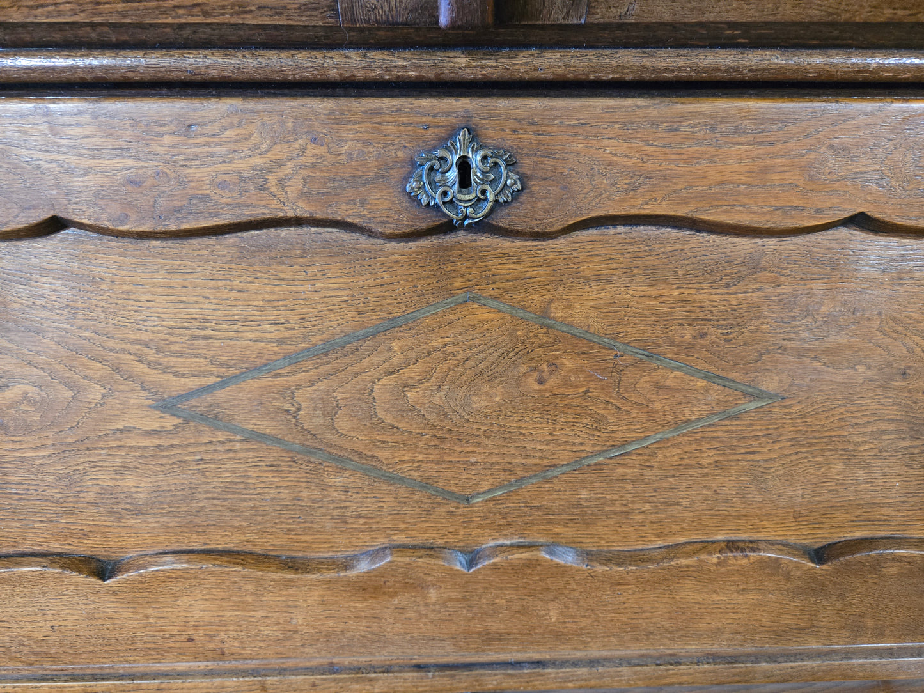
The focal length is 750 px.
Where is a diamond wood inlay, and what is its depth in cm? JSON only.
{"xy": [469, 398], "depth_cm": 37.8}
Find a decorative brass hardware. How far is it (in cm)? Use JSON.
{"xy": [465, 178], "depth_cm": 35.7}
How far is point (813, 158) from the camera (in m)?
0.358
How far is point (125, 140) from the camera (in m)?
0.349
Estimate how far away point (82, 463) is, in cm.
37.6
